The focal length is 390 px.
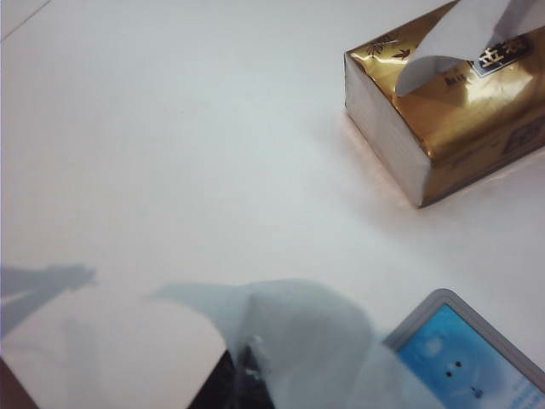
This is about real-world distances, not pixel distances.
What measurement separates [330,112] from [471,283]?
0.521 feet

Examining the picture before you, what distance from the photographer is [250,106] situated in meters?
0.32

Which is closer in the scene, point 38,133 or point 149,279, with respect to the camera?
point 149,279

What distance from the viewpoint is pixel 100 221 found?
0.30 meters

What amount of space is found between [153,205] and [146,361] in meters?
0.11

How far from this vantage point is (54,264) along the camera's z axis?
0.957 feet

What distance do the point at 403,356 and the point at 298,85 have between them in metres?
0.22

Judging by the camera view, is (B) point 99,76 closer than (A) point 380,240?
No

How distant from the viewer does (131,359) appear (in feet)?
0.82

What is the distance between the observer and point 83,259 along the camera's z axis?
0.948 ft

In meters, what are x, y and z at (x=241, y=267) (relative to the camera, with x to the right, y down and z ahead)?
(-0.025, 0.044, 0.264)

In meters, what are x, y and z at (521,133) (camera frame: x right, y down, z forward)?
(0.144, -0.041, 0.230)

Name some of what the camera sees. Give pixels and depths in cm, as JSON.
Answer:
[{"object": "tissue", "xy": [316, 340], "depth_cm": 23.2}, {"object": "gold box", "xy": [444, 110], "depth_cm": 21.8}]

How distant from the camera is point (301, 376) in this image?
22.6cm

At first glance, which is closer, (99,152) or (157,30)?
(99,152)

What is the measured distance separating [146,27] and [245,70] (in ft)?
0.42

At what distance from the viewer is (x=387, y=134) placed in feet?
0.81

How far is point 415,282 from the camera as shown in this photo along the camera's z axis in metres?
0.24
